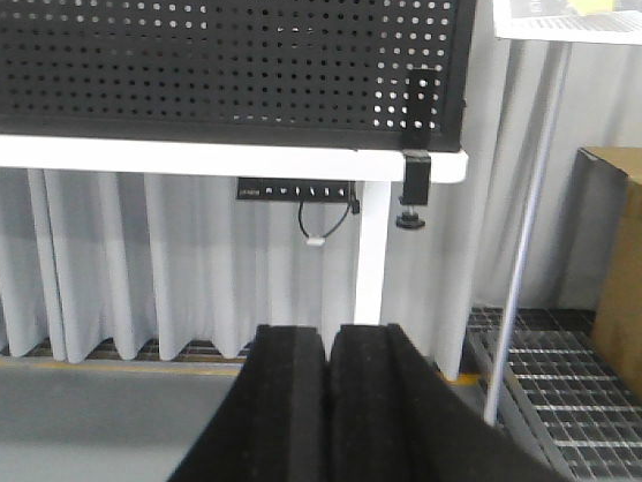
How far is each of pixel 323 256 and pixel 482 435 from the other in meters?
1.45

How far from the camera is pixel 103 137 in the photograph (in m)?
0.66

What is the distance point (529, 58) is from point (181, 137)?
42.06 inches

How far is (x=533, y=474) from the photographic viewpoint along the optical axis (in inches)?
2.68

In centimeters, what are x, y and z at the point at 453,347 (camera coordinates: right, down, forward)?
(36.5, 29.4, 158.9)

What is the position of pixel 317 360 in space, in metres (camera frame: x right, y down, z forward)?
(-0.001, 0.021, 0.102)

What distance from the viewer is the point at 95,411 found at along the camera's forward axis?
4.817ft

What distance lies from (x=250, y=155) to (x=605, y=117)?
120.1 centimetres

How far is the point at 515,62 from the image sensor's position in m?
1.41

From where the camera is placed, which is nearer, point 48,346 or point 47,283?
point 47,283

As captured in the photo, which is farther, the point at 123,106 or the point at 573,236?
the point at 573,236

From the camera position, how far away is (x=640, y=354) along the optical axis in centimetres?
126.6

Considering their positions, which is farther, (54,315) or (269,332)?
(54,315)

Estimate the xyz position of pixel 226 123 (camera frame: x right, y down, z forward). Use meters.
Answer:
(-0.109, -0.135, 0.656)

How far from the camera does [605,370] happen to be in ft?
4.51

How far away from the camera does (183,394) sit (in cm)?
153.4

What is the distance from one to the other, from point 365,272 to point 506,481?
915 millimetres

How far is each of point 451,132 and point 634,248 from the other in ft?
2.76

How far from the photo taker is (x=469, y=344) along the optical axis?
1.65 metres

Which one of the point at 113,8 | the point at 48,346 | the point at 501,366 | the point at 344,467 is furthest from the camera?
the point at 48,346

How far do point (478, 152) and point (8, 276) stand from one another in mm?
1230

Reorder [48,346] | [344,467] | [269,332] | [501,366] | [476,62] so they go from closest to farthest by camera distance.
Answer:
[344,467]
[269,332]
[501,366]
[476,62]
[48,346]

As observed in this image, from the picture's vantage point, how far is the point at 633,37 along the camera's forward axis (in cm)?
80.4
